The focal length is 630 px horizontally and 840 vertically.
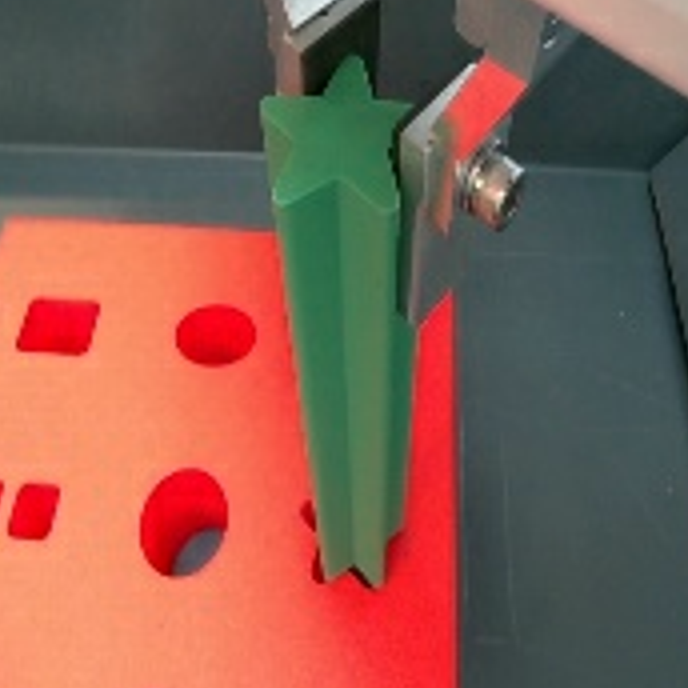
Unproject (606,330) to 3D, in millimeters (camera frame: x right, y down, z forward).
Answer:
(145, -6, 344)

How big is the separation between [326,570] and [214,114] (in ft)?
0.83

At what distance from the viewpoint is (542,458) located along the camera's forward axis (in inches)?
12.21

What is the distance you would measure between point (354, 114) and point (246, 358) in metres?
0.16

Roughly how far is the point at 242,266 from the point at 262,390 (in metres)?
0.05

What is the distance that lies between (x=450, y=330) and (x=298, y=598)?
0.373 ft

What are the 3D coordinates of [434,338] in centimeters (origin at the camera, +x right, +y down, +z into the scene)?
(4.1, -0.2, 28.3)

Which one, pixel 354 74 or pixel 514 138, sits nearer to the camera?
pixel 354 74

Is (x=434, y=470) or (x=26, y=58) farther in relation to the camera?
(x=26, y=58)

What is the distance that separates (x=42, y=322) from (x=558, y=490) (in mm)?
258

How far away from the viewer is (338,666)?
0.22 meters

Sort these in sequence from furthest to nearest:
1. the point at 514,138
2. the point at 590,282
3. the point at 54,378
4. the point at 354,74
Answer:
the point at 514,138 > the point at 590,282 > the point at 54,378 > the point at 354,74

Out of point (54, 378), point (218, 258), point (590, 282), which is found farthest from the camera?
point (590, 282)

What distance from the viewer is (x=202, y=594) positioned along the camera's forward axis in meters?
0.23

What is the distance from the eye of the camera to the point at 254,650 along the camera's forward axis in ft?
0.74

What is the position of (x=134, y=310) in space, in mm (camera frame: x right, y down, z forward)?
(-98, -12, 292)

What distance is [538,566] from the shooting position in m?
0.29

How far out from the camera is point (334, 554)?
0.704 ft

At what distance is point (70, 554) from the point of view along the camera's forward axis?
0.792ft

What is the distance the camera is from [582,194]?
0.39 m

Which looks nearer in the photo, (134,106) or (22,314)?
(22,314)

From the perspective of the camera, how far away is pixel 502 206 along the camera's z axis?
0.12 metres

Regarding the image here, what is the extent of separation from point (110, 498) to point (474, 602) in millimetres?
162
